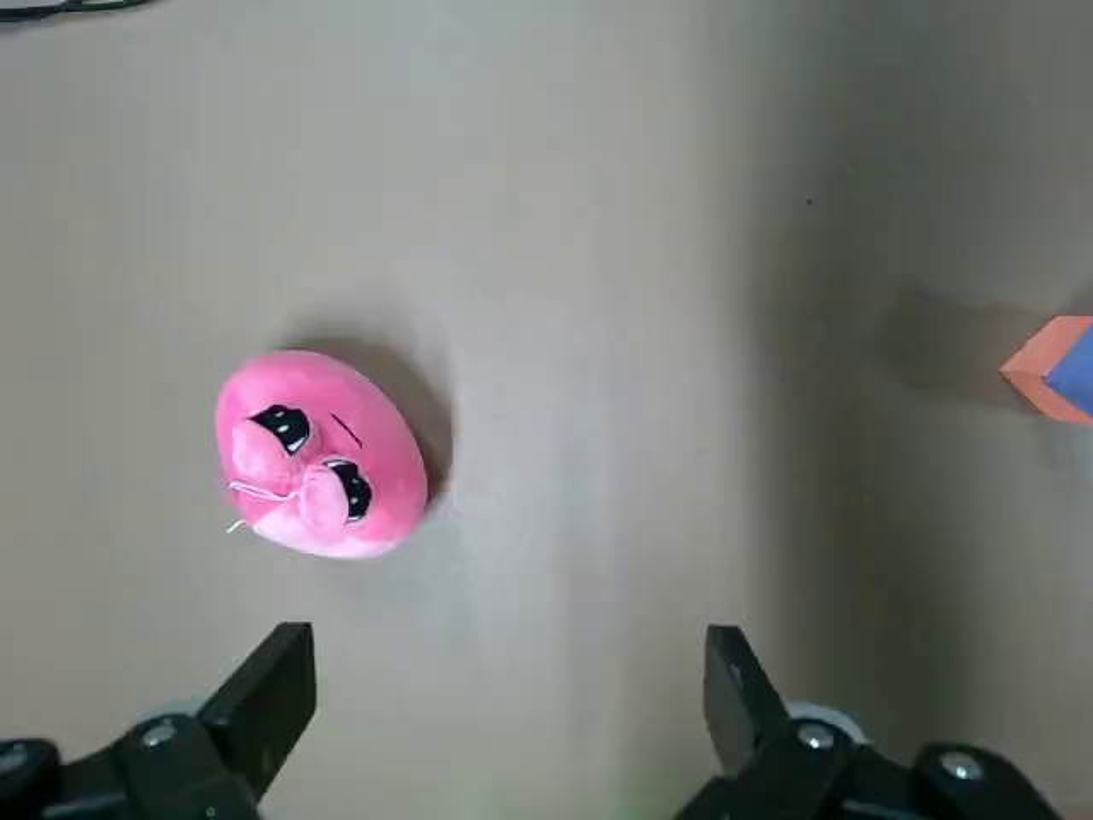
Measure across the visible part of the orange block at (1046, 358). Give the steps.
Physical size ≈ 7.3 cm
Edges: (1046, 325), (1046, 414)
Size in pixels = 414 - 325 = 89 px
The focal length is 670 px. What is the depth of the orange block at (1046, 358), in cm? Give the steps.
Distance = focal length × physical size / size in pixels = 670 × 7.3 / 89 = 55.0 cm
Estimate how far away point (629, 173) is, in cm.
56.4
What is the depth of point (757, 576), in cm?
61.0
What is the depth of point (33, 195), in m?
0.620
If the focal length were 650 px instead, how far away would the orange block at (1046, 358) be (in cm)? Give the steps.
Distance = focal length × physical size / size in pixels = 650 × 7.3 / 89 = 53.3 cm
